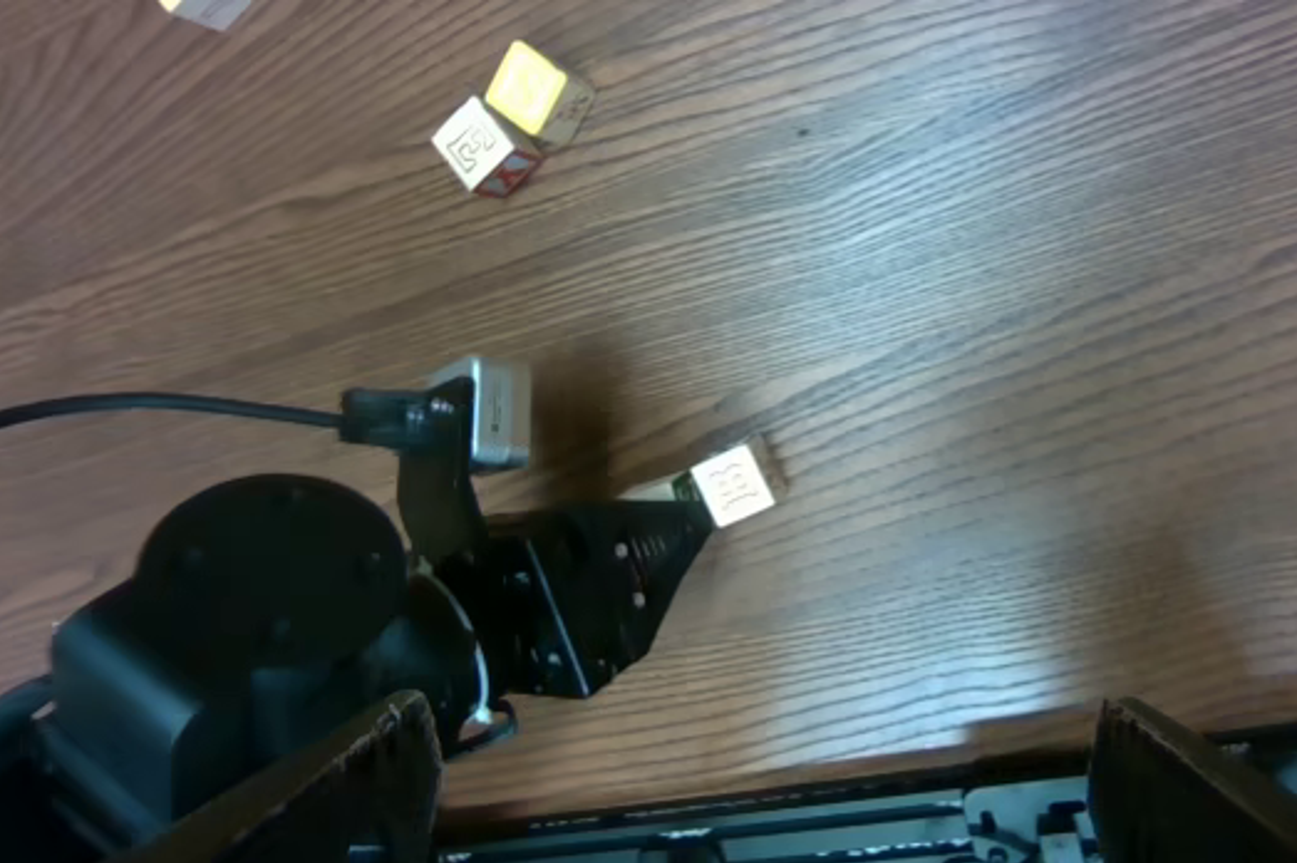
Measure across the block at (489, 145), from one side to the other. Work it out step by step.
Real size ~ 3.2 cm
Edges: (460, 175), (509, 126)
Size in the image = sqrt((509 - 460)**2 + (175 - 126)**2) = 69 px
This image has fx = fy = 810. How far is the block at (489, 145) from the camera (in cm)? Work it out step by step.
Depth = focal length * real size / size in the image = 810 * 3.2 / 69 = 37.6 cm
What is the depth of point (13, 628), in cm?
53.2
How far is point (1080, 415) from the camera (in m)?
0.35
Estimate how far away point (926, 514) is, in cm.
37.3
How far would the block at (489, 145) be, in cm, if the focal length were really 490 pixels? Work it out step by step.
Depth = focal length * real size / size in the image = 490 * 3.2 / 69 = 22.7 cm
